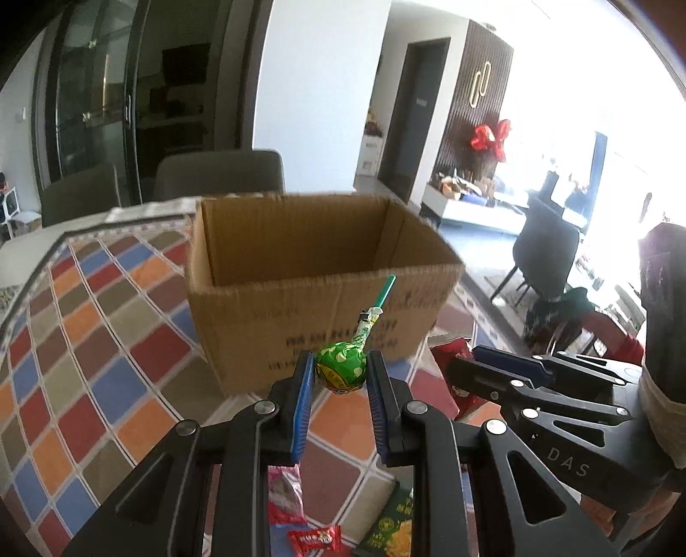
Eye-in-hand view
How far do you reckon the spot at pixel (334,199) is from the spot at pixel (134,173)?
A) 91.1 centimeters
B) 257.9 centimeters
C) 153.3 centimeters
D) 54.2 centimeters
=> C
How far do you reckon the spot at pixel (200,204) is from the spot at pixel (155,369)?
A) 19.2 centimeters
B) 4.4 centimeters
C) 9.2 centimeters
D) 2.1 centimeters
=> A
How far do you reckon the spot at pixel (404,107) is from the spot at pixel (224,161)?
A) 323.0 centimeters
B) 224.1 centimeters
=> A
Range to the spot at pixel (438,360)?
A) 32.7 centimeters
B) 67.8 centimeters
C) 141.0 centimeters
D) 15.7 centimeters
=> D
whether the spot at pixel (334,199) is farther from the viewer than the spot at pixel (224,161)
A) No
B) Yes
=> A
